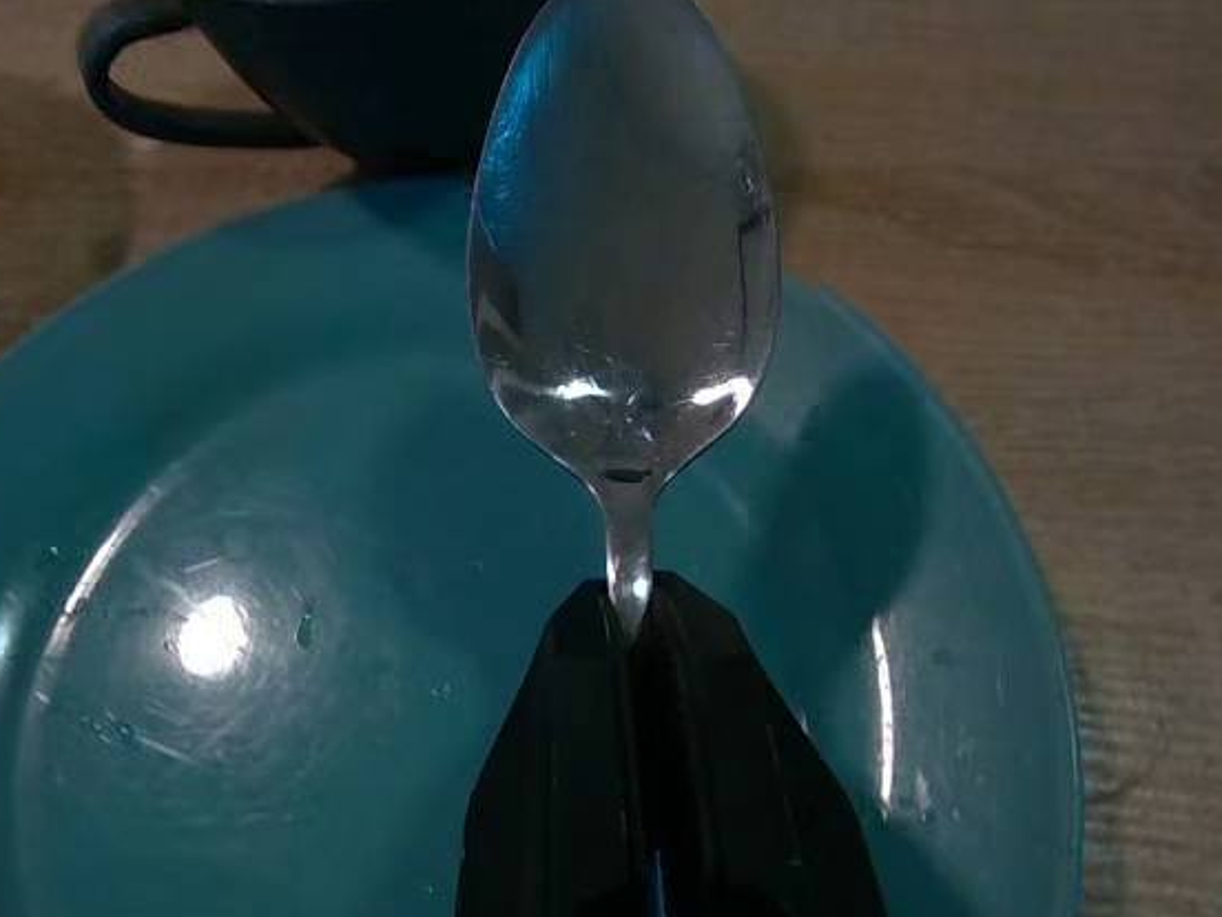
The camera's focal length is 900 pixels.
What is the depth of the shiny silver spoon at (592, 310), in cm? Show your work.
Actual size ~ 4.0 cm
Edge pixels: (472, 310), (778, 310)
Apparent size = 778 - 472 = 306 px
Depth = focal length * actual size / apparent size = 900 * 4.0 / 306 = 11.8 cm
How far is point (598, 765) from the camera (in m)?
0.072
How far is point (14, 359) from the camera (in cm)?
16.8
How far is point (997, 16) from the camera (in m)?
0.204
